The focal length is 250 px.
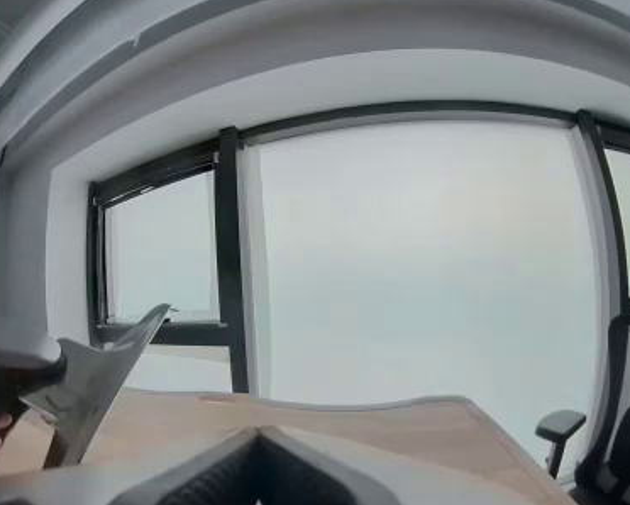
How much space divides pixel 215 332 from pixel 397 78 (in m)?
1.243

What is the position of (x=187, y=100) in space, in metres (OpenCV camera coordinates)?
(-0.455, -0.605, 0.856)

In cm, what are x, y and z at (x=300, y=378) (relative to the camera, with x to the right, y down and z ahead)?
(-4.5, 52.5, 98.9)

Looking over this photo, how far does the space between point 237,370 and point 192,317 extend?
0.361 metres

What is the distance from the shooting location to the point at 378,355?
976 millimetres

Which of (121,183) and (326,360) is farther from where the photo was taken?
(121,183)

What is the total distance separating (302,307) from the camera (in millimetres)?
1037

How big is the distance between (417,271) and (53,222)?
1.739m

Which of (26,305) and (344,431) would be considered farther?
(26,305)

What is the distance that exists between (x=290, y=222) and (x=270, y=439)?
1042 millimetres

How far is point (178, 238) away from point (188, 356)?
58.4cm

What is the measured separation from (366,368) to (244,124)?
3.834ft

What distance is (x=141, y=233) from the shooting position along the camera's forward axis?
1.165 m

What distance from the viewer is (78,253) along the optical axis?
1.032 metres

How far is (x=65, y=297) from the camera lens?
35.36 inches

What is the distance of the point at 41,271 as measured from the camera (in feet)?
2.673

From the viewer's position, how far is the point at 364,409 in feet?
1.902

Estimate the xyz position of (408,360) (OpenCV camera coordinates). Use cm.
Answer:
(38.7, 41.0, 96.1)

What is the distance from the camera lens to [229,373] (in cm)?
97.0

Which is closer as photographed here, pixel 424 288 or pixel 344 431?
pixel 344 431

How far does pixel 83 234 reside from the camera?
108.3 cm
